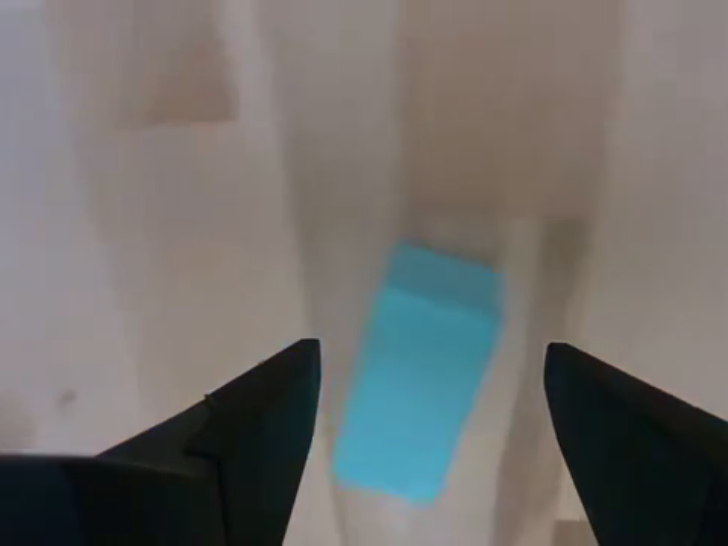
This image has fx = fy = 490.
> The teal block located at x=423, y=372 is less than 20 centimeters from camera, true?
Yes.
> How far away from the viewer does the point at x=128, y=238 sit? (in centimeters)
16.1
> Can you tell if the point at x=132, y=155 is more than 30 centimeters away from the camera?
No.
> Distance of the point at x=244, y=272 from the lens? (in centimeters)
15.7
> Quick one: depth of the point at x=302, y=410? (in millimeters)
91
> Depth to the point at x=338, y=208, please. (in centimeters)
14.2
